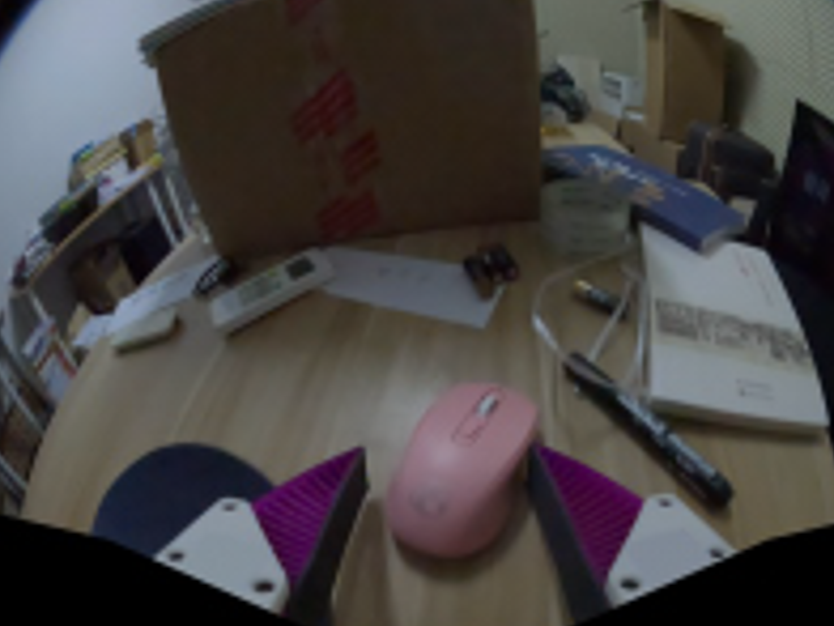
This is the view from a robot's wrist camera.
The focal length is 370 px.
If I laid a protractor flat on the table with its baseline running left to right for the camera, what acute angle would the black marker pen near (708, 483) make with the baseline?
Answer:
62 degrees
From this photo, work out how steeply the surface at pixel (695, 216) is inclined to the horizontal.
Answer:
6 degrees
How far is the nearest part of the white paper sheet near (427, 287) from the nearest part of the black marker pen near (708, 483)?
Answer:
0.081m
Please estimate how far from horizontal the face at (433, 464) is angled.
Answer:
12 degrees
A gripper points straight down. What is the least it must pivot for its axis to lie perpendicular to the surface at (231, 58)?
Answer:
88 degrees
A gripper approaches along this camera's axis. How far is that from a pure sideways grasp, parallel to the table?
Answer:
40 degrees
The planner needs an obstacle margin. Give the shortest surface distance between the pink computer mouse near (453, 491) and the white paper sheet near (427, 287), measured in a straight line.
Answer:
0.104m
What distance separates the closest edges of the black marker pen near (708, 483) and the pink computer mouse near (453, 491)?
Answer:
0.057m
